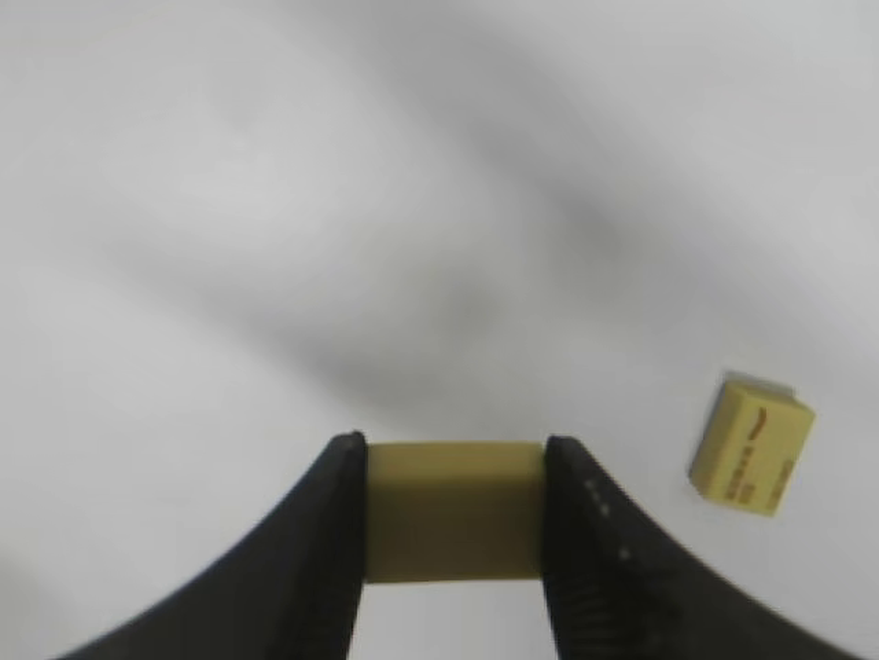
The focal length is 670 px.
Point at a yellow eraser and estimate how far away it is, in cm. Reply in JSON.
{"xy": [453, 513], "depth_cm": 11.0}
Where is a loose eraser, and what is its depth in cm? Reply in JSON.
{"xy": [749, 443], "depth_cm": 18.0}
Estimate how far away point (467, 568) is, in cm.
11.2
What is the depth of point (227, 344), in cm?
17.4
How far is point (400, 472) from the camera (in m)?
0.109
